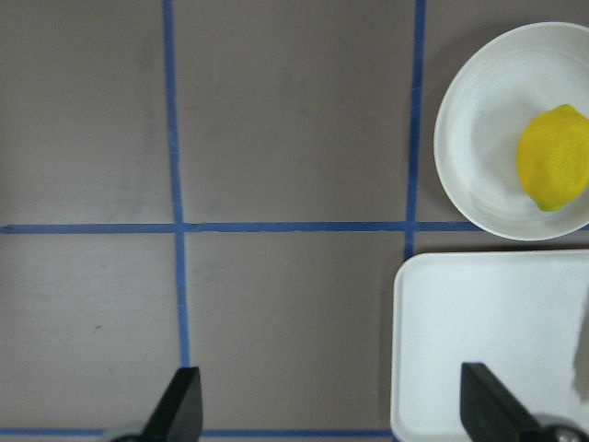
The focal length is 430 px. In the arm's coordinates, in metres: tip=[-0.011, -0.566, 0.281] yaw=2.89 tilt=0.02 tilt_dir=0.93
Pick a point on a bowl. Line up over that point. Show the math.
Bowl: pixel (530, 71)
Where the gripper would land: (310, 240)
Gap right in the picture: about 0.214 m
Gap up in the picture: about 0.163 m
Picture right, in the arm's axes = (cos(yaw), sin(yaw)) = (cos(2.89), sin(2.89)) = (-0.969, 0.249)
Picture up, in the arm's axes = (-sin(yaw), cos(yaw)) = (-0.249, -0.969)
Move = gap right * picture right + gap up * picture up = 0.214 * (-0.969, 0.249) + 0.163 * (-0.249, -0.969) = (-0.248, -0.105) m
New position = tip + move = (-0.011, -0.566) + (-0.248, -0.105) = (-0.259, -0.671) m
Length of the move = sqrt((-0.248)^2 + (-0.105)^2) = 0.269 m
Lined up to begin with (within 0.02 m)? 0.269 >= 0.02, so no
